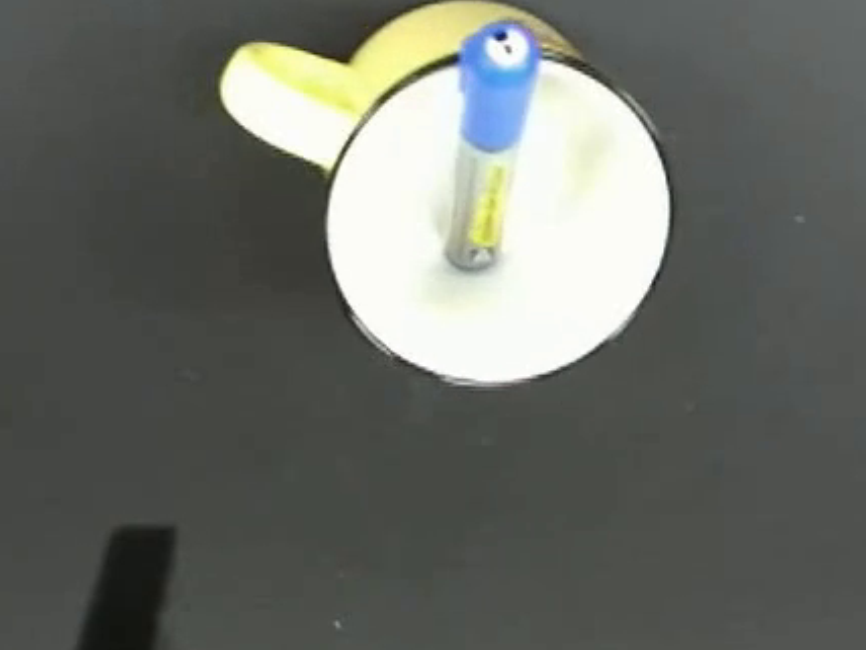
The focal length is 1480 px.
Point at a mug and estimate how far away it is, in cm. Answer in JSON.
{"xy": [589, 221], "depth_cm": 40.3}
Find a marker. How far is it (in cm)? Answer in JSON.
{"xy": [492, 150], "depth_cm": 38.9}
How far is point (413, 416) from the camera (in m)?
0.521
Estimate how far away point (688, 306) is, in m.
0.506
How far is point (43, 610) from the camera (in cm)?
55.3
